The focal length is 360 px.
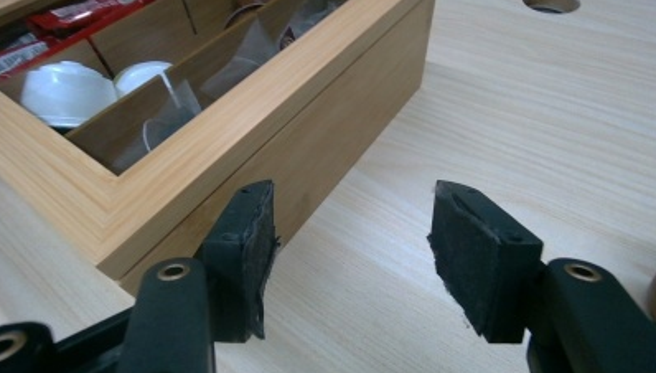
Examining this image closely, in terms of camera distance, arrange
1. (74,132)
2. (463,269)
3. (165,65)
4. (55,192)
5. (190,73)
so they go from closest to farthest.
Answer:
(463,269) < (55,192) < (74,132) < (190,73) < (165,65)

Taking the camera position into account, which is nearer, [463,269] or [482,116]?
[463,269]

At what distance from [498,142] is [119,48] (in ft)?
0.820

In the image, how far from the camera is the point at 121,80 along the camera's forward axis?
204mm

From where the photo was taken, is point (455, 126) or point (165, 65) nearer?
point (165, 65)

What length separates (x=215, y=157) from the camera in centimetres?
12.4

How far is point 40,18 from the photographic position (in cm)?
21.0

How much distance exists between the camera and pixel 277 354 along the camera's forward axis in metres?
0.164

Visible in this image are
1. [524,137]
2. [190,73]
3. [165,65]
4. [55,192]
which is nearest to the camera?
[55,192]

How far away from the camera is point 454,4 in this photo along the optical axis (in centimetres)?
35.2

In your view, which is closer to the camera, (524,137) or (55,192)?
(55,192)

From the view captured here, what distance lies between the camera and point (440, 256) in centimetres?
9.4

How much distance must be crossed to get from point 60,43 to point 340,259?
0.658ft

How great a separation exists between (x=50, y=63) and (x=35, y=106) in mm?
38

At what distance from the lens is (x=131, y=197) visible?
115 millimetres

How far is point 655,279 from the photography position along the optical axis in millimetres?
160

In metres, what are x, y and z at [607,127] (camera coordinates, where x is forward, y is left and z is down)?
(0.238, -0.184, -0.039)

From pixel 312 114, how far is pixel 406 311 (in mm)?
103

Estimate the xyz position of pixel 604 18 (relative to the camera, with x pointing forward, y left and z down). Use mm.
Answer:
(319, -245, -149)

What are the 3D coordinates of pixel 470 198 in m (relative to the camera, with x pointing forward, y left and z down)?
(0.087, -0.034, 0.003)

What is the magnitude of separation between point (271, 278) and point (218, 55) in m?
0.125

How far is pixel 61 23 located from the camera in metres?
0.206

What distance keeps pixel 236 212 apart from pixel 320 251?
0.117 metres
